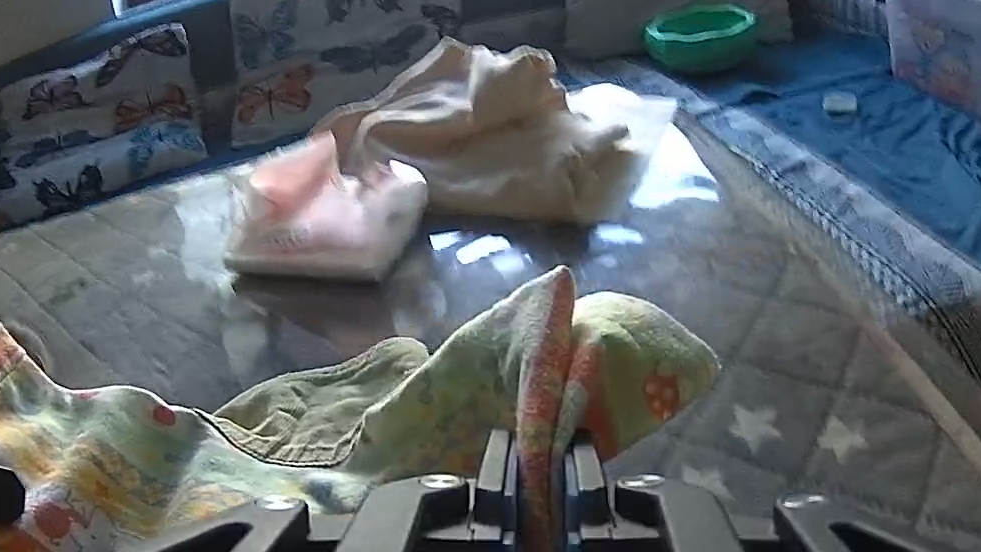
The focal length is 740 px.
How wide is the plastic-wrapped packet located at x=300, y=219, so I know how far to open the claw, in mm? 82 millimeters
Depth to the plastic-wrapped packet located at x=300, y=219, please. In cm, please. 41.4 centimeters
